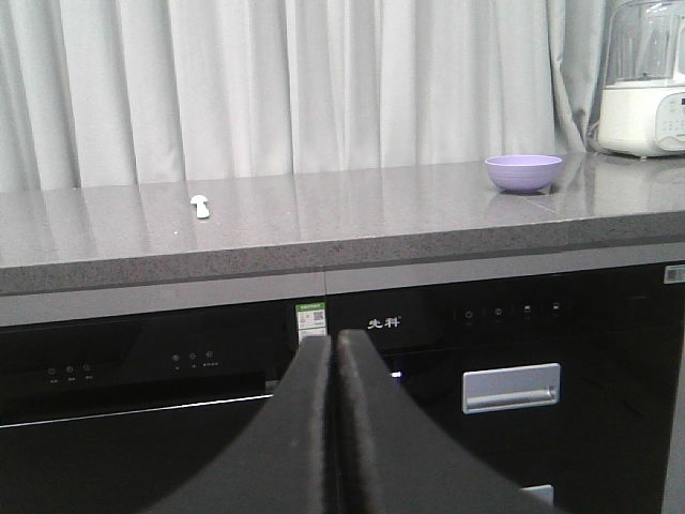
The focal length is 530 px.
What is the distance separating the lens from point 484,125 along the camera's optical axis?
4.602 ft

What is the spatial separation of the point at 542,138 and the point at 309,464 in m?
1.49

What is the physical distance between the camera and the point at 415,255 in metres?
0.78

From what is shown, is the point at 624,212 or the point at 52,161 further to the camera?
the point at 52,161

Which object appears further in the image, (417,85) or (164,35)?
(417,85)

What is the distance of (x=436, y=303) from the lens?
0.82 meters

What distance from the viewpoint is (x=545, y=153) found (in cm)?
142.3

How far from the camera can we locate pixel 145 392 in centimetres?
80.1

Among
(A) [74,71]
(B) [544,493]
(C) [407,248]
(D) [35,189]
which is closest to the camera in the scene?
(C) [407,248]

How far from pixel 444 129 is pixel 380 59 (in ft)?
0.80

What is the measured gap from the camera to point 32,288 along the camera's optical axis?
73.6 cm

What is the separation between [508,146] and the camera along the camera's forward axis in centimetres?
143.2

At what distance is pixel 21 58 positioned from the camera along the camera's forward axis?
1.26 m

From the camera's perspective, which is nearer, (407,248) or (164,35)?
(407,248)

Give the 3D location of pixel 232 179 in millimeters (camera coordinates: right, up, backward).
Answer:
(-245, 138, -1329)

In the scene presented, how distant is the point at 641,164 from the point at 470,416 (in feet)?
2.40

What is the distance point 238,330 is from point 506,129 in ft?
3.18

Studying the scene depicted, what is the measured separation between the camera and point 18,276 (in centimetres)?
73.0

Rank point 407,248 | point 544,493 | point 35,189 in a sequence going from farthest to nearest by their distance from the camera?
1. point 35,189
2. point 544,493
3. point 407,248

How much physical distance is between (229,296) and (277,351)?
117 millimetres

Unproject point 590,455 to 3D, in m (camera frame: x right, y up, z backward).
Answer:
(0.449, -0.383, -0.927)

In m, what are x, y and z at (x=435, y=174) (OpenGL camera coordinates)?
(0.242, 0.141, -1.233)

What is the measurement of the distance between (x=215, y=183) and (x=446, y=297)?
2.257ft
